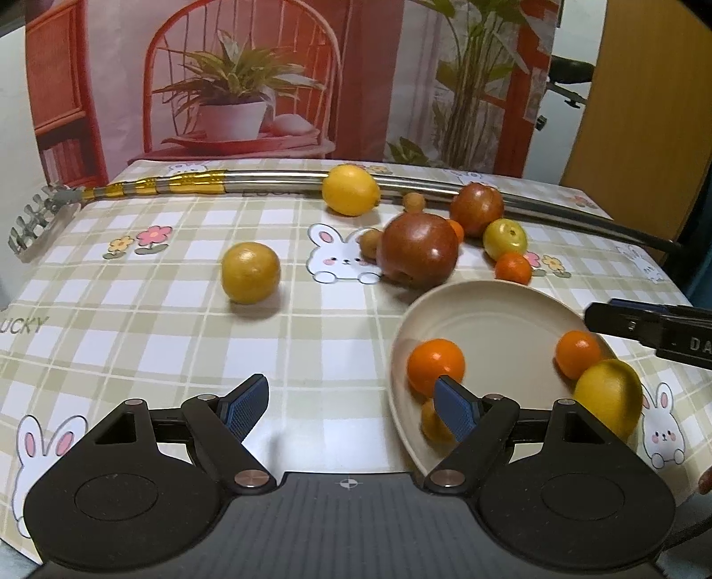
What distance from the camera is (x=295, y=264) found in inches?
11.27

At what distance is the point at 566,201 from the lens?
1.618 feet

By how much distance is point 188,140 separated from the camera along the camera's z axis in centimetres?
58.4

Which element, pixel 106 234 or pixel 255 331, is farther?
pixel 106 234

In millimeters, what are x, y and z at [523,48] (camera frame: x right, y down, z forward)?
(399, -573, 512)

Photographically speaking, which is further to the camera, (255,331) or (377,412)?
(255,331)

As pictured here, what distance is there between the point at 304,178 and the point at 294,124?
333 mm

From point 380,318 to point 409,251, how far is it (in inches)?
2.14

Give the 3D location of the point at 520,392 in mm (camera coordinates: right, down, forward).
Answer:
(119, 64, 202)

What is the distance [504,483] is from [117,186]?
501 mm

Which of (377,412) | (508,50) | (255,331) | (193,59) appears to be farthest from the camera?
(508,50)

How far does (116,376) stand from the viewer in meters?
0.183

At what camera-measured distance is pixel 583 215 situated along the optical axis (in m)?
0.396

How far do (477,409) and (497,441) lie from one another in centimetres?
2.7

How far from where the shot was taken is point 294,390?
197 millimetres

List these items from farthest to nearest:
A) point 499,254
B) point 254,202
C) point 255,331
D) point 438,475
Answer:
point 254,202, point 499,254, point 255,331, point 438,475

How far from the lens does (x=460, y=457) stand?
0.218ft

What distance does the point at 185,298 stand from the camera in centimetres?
24.4

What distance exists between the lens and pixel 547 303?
241 millimetres

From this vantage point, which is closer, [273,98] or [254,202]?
[254,202]

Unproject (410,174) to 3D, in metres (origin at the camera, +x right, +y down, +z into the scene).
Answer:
(0.094, -0.190, 0.473)

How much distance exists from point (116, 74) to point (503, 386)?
809 mm

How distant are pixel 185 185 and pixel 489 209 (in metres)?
0.360
